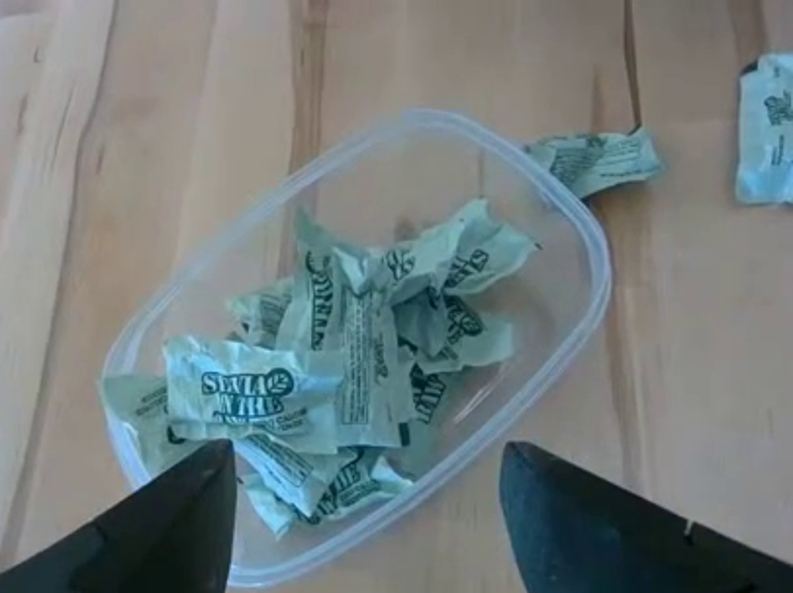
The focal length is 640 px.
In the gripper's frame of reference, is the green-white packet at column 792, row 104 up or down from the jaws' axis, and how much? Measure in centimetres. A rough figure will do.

Up 6 cm

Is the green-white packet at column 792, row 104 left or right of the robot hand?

Right

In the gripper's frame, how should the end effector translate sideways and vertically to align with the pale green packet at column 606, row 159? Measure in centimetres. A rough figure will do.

Right 9 cm; up 5 cm

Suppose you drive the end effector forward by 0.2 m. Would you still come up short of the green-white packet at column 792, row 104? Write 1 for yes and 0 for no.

0

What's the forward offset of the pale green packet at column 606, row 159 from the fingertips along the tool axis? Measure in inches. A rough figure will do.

5 in

